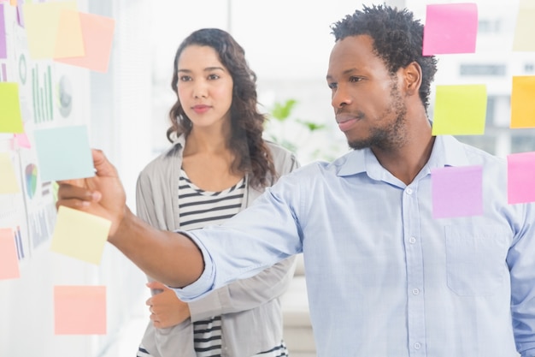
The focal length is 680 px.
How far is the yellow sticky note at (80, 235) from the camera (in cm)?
81.9
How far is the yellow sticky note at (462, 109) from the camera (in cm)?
97.2
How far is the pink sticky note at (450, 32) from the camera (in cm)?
96.8
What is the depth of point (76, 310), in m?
0.92
